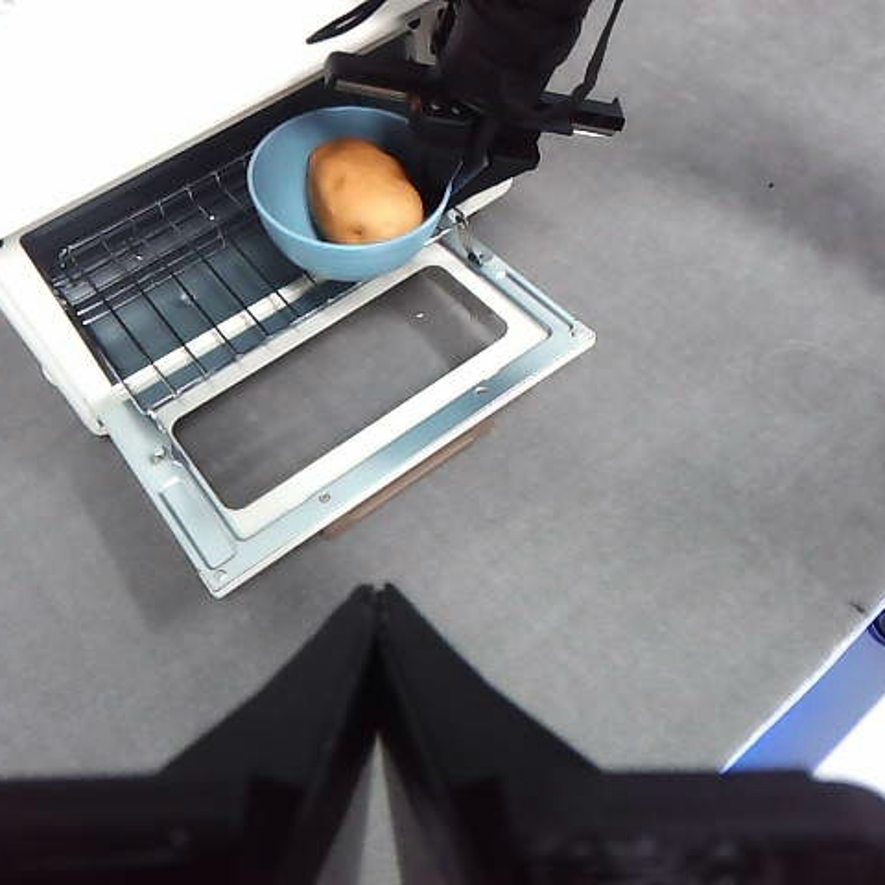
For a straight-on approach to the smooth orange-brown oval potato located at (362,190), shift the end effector 0.9 cm to the left and 3.7 cm up.
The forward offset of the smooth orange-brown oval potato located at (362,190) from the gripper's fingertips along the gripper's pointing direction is 43.3 cm.
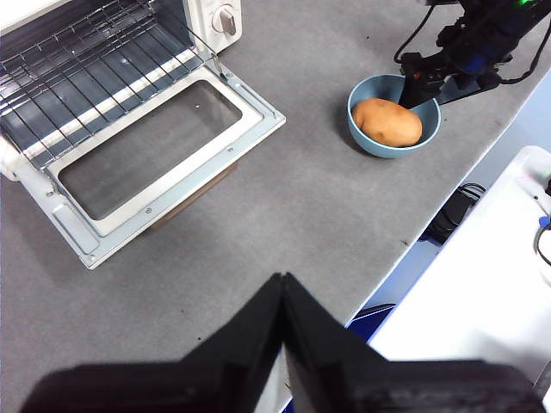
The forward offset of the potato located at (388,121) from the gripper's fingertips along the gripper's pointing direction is 40.3 cm.
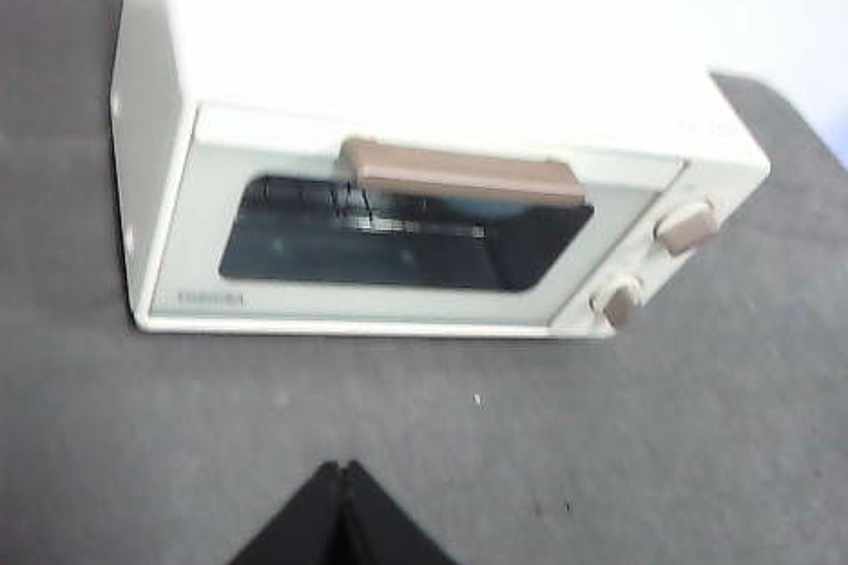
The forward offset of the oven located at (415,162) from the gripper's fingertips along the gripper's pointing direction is 30.7 cm.
